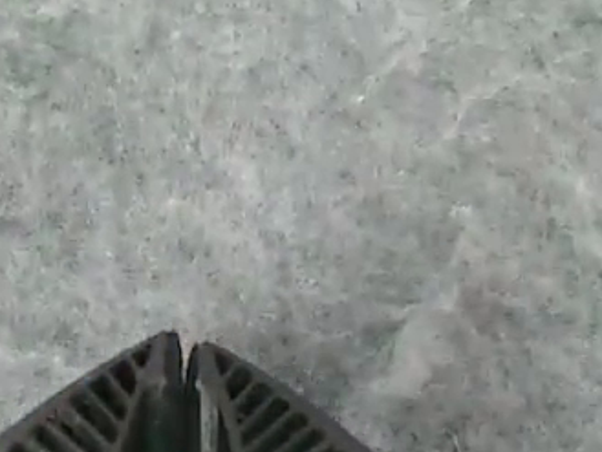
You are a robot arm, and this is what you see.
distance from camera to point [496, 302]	186 millimetres
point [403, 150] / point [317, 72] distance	26 millimetres
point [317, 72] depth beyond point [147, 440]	78 millimetres
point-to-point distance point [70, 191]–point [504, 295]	96 millimetres
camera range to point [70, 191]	164 millimetres
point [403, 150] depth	191 millimetres
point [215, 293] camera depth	167 millimetres
